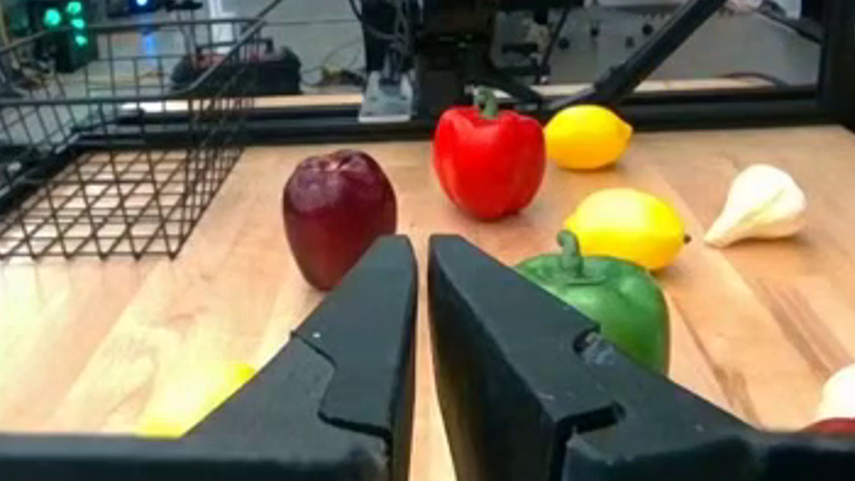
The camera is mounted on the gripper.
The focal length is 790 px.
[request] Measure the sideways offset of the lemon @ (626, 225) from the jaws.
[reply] 6.1 inches right
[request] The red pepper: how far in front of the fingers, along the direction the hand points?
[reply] Roughly 16.3 inches
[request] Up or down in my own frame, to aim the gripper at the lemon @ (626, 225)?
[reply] Down
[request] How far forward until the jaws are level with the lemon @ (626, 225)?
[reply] Roughly 13.1 inches
